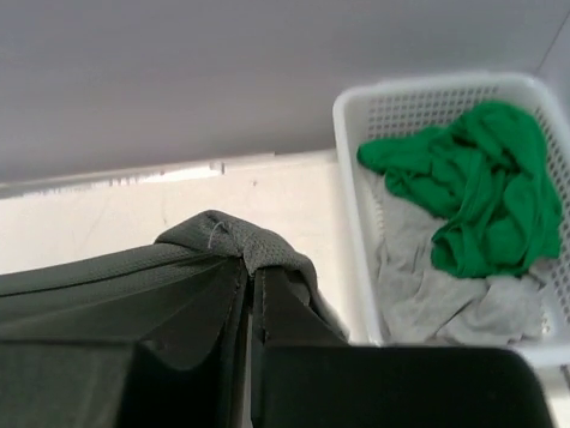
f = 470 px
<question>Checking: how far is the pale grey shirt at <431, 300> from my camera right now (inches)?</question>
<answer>Around 20.4 in.</answer>
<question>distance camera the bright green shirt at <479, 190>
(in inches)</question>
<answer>Around 21.6 in.</answer>
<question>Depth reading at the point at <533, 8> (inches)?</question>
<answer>Around 20.1 in.</answer>
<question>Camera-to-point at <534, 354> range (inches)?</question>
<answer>Around 16.9 in.</answer>
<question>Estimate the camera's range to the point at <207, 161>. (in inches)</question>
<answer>Around 27.2 in.</answer>
